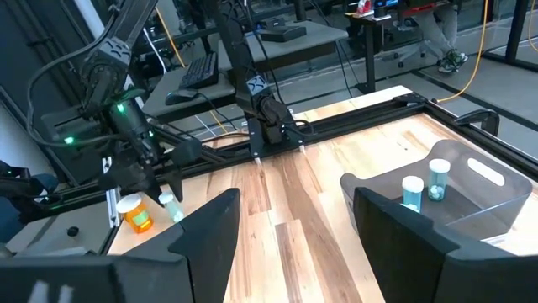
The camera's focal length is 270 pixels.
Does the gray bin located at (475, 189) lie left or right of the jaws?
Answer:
right
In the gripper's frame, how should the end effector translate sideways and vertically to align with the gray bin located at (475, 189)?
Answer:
right by 27.6cm, then down by 13.3cm
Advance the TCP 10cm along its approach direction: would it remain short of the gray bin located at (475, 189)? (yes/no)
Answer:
yes
